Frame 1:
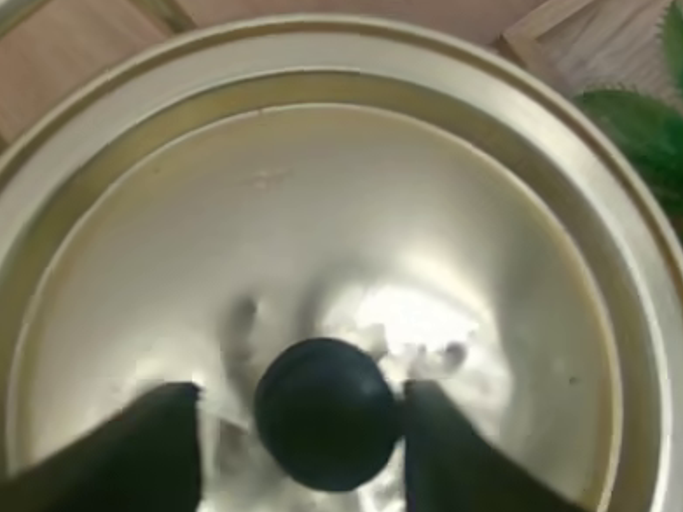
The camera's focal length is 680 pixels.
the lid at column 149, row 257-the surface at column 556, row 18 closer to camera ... the lid at column 149, row 257
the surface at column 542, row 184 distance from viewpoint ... 5.9 in
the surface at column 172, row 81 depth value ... 5.7 in
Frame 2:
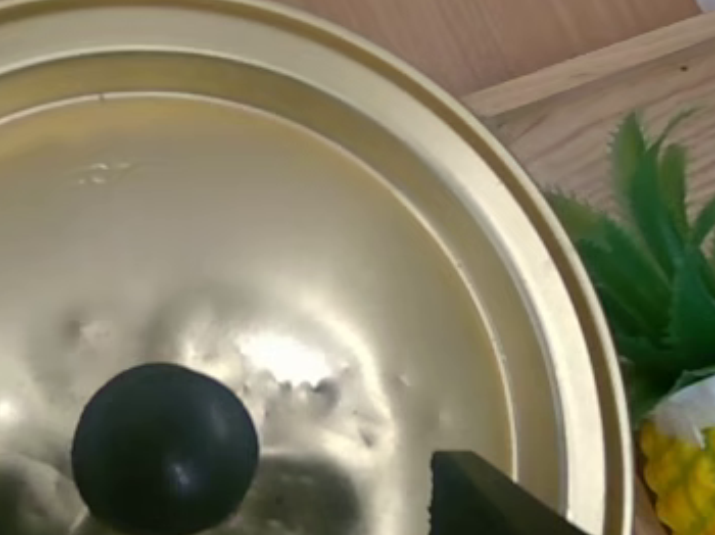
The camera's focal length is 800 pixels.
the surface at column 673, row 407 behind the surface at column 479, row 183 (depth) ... 1.1 in
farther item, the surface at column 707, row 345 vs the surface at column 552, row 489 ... the surface at column 707, row 345
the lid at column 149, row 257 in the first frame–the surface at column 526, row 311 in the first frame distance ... 3.3 in
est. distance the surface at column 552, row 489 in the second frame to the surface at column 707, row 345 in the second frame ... 2.2 in
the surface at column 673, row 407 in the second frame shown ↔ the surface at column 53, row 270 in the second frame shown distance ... 5.4 in
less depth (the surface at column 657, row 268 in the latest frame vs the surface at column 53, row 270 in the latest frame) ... the surface at column 53, row 270 in the latest frame
